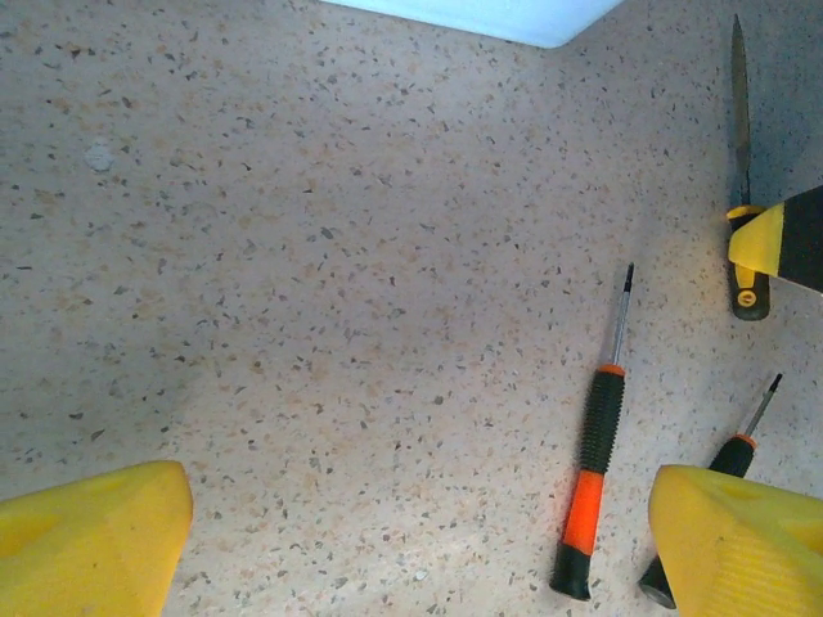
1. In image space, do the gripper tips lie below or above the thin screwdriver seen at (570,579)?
The gripper tips appear above the thin screwdriver seen at (570,579) in the photo.
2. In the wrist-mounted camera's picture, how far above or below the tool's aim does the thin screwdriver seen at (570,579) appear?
That's 111 mm down, gripper frame.
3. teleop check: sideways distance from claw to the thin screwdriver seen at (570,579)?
For the thin screwdriver seen at (570,579): 60 mm to the right.
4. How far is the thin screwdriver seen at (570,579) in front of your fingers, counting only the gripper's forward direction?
About 59 mm along the axis.
